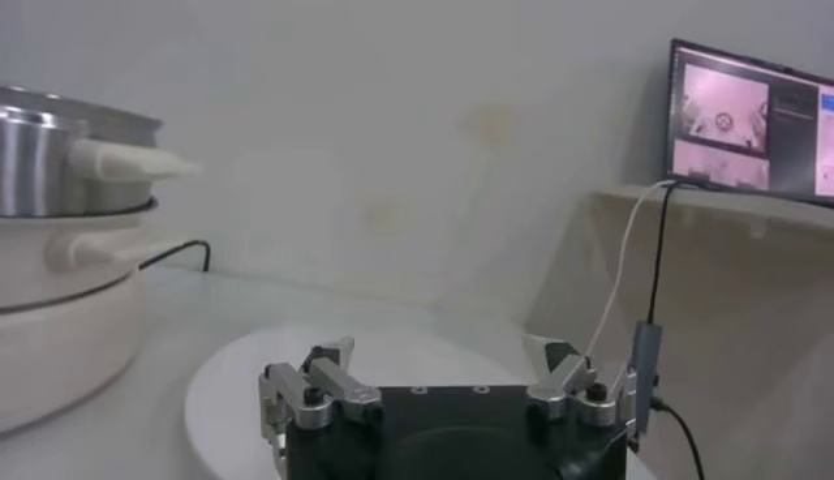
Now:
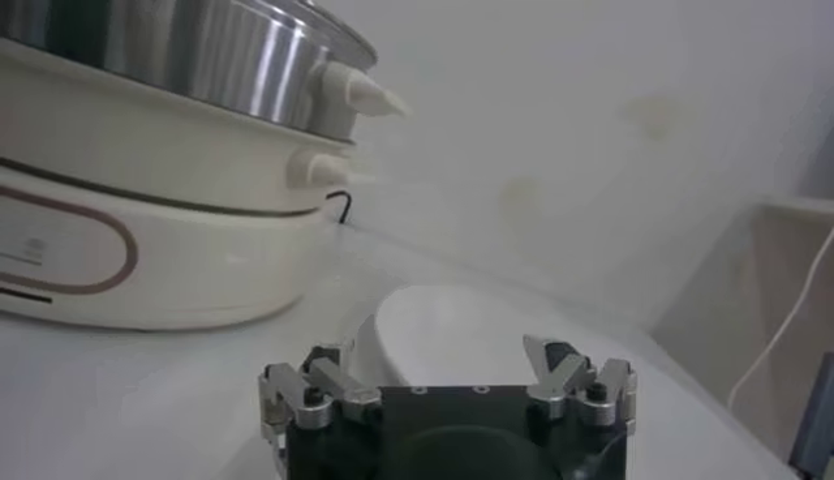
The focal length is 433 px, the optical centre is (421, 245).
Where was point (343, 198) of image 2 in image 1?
[198, 247]
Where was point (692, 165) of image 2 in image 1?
[531, 165]
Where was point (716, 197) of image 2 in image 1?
[556, 192]
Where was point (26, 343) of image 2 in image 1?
out of view
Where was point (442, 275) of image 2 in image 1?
[309, 309]
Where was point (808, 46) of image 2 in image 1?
[604, 52]
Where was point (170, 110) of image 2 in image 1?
out of view
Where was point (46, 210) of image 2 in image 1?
out of view
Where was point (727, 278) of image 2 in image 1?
[580, 262]
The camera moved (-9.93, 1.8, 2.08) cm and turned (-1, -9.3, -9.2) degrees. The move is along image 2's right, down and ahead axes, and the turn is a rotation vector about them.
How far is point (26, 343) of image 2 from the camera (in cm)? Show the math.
Match in image 1: out of view, so can't triangulate
Depth by eye ≈ 23.2 cm
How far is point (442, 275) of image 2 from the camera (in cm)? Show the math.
Match in image 1: (309, 309)
Lens distortion: small
With the camera's turn undone = (309, 309) rotated by (1, 9.3, 9.2) degrees = (374, 287)
Disparity in x = 374 - 442 = -68 px
Pixels from centre = 374 - 421 = -47 px
Depth = (focal length × move right - pixels from centre × move ahead) / disparity = (433 × (-9.93) - (-47) × 2.08) / (-68) = (-4299.69 - (-97.76)) / (-68) = -4201.93 / (-68) = 61.8 cm
